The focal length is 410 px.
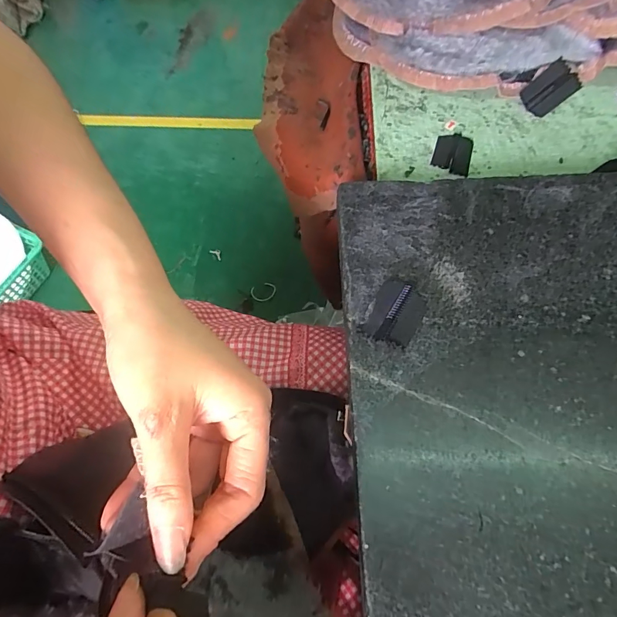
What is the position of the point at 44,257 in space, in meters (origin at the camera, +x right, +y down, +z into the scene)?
(-0.675, -0.130, 1.039)

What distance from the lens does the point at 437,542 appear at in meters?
0.179

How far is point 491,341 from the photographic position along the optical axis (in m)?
0.220

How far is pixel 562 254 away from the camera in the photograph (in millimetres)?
243

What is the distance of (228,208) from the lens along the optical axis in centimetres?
125.2

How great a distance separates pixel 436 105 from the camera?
1.105 ft

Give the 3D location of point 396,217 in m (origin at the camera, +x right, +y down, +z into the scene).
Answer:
(0.056, -0.058, 0.259)

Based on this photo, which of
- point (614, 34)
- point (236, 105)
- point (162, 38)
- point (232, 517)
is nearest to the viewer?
point (232, 517)

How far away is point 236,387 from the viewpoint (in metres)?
0.190

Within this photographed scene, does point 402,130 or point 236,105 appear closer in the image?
point 402,130

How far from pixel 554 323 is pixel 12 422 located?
34.8 cm

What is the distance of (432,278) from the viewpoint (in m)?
0.238

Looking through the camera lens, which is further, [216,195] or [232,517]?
[216,195]

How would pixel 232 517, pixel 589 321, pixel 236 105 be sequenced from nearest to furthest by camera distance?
1. pixel 232 517
2. pixel 589 321
3. pixel 236 105

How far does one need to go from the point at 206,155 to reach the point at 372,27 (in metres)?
1.081

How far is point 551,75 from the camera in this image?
12.76 inches

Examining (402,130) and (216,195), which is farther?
(216,195)

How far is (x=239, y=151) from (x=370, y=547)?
4.278 feet

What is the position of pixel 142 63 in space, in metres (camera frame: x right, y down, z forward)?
(-0.631, -0.934, 1.544)

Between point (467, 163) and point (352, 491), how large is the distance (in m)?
0.256

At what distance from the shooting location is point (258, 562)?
0.942 ft

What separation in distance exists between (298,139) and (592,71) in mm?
245

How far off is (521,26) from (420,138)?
12.2cm
